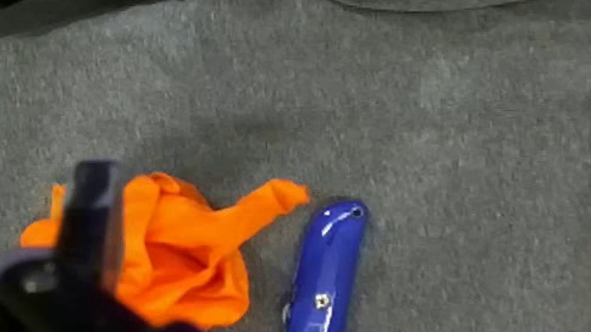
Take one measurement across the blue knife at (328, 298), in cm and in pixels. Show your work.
Real span ≈ 3.4 cm
Edges: (291, 291), (350, 303)
Apparent span = √((350 - 291)² + (303 - 291)²) = 60 px
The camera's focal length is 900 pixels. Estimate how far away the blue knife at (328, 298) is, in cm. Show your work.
Depth = focal length × real span / apparent span = 900 × 3.4 / 60 = 51.0 cm
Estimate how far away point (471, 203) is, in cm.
51.5
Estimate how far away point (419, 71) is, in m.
0.51
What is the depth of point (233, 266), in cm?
48.7
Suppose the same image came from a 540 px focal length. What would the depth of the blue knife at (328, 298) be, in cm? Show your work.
Depth = focal length × real span / apparent span = 540 × 3.4 / 60 = 30.6 cm
